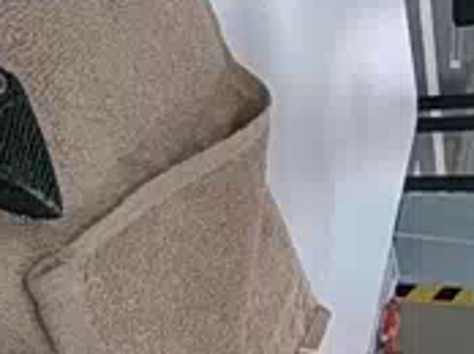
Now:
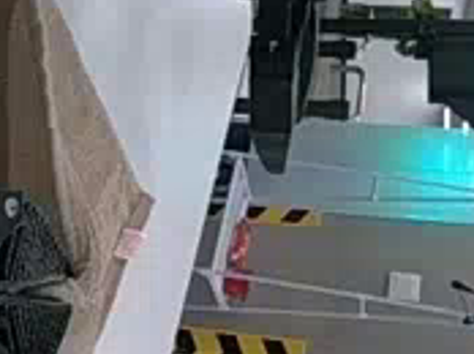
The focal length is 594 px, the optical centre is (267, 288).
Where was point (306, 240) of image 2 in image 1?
[462, 321]
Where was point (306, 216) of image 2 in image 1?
[459, 294]
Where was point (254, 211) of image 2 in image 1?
[403, 289]
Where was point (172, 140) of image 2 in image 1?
[345, 243]
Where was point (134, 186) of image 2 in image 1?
[310, 298]
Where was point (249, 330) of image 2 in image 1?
out of view
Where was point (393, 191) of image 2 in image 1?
out of view
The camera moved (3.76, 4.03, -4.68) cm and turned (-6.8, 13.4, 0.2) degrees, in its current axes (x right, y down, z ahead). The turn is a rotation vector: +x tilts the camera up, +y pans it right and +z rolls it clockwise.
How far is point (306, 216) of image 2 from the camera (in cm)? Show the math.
In image 1: (459, 294)
Lens distortion: small
Corrected for the turn = (459, 294) rotated by (6.8, -13.4, -0.2) degrees = (314, 224)
Shift in x = 314 - 306 = 8 px, too small to triangulate
Estimated depth: about 258.3 cm
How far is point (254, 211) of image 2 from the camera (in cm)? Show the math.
In image 1: (403, 289)
Lens distortion: small
Corrected for the turn = (403, 289) rotated by (6.8, -13.4, -0.2) degrees = (262, 219)
Shift in x = 262 - 254 = 8 px, too small to triangulate
Estimated depth: about 262.2 cm
